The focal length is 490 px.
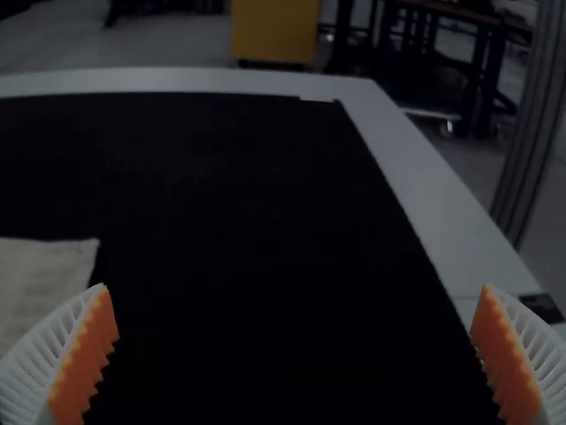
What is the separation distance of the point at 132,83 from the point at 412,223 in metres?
0.670

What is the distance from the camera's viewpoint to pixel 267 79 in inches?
40.04

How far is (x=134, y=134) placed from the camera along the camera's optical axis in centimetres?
67.5

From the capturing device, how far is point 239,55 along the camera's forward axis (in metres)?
3.372

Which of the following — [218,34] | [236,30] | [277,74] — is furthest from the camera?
[218,34]

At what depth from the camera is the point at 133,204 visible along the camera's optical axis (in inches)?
20.11

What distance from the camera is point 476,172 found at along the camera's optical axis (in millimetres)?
2303

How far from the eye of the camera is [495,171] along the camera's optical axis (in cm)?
234.4

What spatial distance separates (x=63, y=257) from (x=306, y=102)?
0.564 m

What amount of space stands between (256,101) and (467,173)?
1.713m

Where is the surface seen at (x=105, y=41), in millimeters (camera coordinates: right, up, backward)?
(-1798, 1780, -4141)

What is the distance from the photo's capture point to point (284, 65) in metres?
3.509

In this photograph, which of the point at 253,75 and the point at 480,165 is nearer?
the point at 253,75

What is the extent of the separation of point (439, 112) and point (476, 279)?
2.467 m

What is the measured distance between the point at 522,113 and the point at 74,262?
954mm

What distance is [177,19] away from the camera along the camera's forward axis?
5.275 meters

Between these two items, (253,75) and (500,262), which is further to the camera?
(253,75)

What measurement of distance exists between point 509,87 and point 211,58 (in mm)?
2719

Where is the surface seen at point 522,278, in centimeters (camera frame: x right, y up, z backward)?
(25.4, -6.0, -47.3)

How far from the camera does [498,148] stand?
2.654 m

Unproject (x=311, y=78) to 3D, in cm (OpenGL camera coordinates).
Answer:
(5.0, 32.5, -105.4)

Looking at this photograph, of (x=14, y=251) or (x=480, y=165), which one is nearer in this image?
(x=14, y=251)

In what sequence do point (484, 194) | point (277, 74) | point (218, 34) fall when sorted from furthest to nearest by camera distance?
point (218, 34), point (484, 194), point (277, 74)
